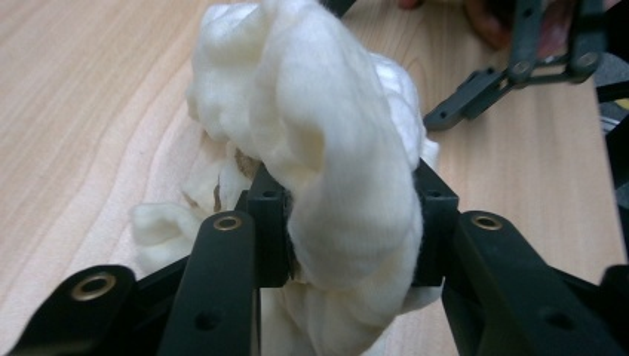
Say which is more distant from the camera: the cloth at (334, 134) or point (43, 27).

Point (43, 27) is further away.

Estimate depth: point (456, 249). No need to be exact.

Point (456, 249) sits about 7 cm away.

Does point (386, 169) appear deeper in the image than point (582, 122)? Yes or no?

No

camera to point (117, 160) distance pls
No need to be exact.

15 cm from the camera.

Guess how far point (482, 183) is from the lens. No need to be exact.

About 17 cm.

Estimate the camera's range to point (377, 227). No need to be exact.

Maybe 7 cm.

